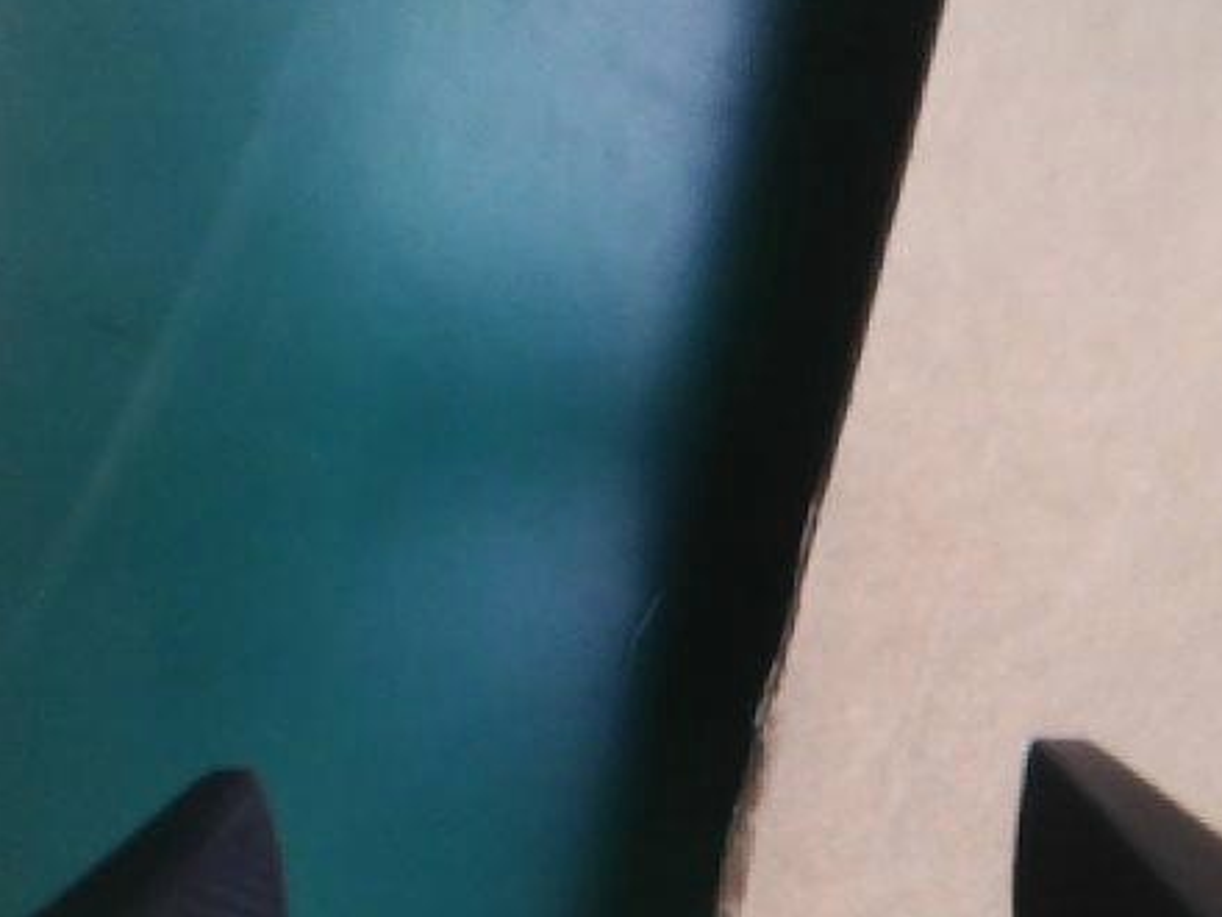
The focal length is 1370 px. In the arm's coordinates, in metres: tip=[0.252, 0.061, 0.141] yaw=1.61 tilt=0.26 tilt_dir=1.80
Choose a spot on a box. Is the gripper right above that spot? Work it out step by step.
Box: pixel (1145, 457)
Spot straight below the gripper: (511, 576)
Offset right in the picture: about 0.091 m
Offset up in the picture: about 0.008 m
Picture right, in the arm's axes = (cos(yaw), sin(yaw)) = (cos(1.61), sin(1.61)) = (-0.039, 0.999)
Picture up, in the arm's axes = (-sin(yaw), cos(yaw)) = (-0.999, -0.039)
Move = offset right * picture right + offset up * picture up = 0.091 * (-0.039, 0.999) + 0.008 * (-0.999, -0.039) = (-0.012, 0.091) m
New position = tip + move = (0.252, 0.061) + (-0.012, 0.091) = (0.240, 0.152) m
Distance to move = sqrt((-0.012)^2 + 0.091^2) = 0.092 m
Lined up (within 0.02 m)? 0.092 >= 0.02, so no
